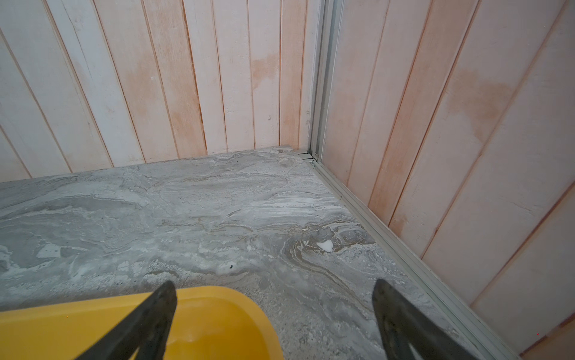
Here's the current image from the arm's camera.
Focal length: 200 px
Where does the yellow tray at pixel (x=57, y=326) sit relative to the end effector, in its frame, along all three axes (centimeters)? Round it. Left 17 cm, down 8 cm, forward 3 cm
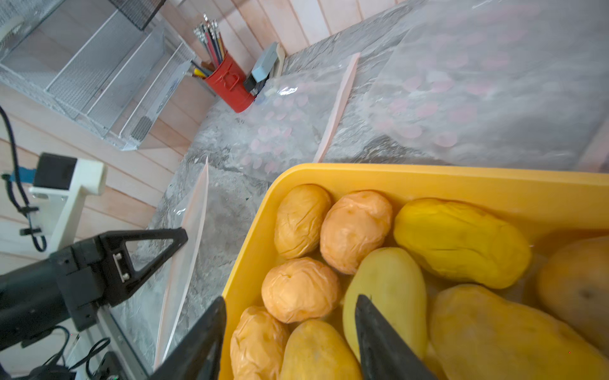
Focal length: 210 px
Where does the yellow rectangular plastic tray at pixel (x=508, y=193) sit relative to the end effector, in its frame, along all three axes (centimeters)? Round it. Right 15 cm, up 2 cm, forward 7 cm
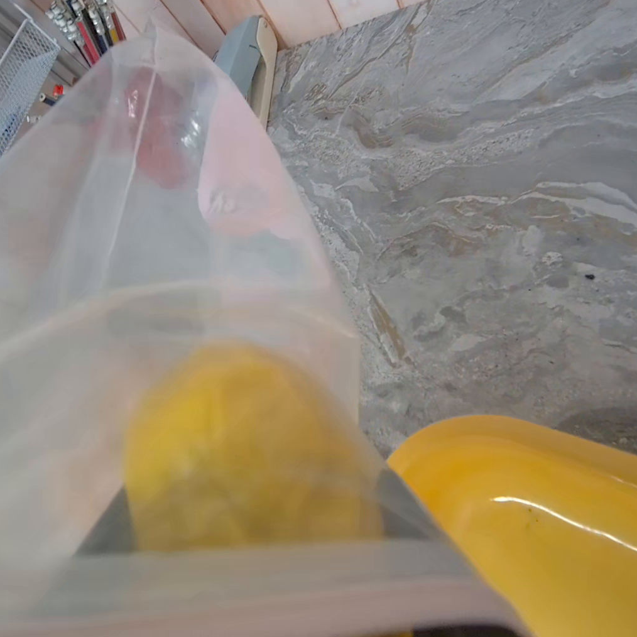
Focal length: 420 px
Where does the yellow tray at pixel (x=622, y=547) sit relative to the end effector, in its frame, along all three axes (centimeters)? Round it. Right 15 cm, down 9 cm, forward 5 cm
